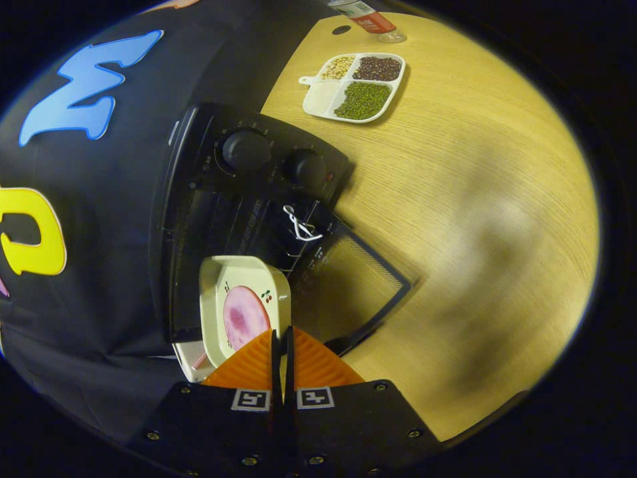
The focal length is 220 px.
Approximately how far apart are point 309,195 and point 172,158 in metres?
0.14

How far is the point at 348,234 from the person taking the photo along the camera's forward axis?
0.21 m

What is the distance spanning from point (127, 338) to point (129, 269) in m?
0.29

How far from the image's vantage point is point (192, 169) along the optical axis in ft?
0.41

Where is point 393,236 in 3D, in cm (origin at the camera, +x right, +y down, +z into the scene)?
(7.9, -0.3, 21.5)

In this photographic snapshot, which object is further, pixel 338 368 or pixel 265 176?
pixel 265 176

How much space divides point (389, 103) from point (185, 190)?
0.826 feet

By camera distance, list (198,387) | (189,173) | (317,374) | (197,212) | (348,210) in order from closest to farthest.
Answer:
(198,387) → (317,374) → (189,173) → (197,212) → (348,210)

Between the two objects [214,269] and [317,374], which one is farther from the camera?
[214,269]

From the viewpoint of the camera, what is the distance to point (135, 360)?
390 mm

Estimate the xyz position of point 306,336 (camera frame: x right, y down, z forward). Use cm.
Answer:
(-0.6, 7.1, 12.4)

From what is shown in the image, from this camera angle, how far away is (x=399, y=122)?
7.79 inches

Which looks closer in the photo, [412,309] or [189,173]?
[189,173]

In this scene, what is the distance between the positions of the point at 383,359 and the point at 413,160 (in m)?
0.25

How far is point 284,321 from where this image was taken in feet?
0.43

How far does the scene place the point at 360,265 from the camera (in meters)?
0.20

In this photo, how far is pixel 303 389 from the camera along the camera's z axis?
6.4 centimetres

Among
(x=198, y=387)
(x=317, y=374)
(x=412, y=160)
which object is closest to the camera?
(x=198, y=387)

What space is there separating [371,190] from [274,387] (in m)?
0.23

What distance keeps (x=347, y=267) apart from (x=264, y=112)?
41.8 centimetres

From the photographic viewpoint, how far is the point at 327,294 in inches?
8.93

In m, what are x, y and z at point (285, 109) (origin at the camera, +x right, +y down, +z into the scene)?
(-0.049, -0.281, 0.334)

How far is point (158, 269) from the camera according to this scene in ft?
0.51
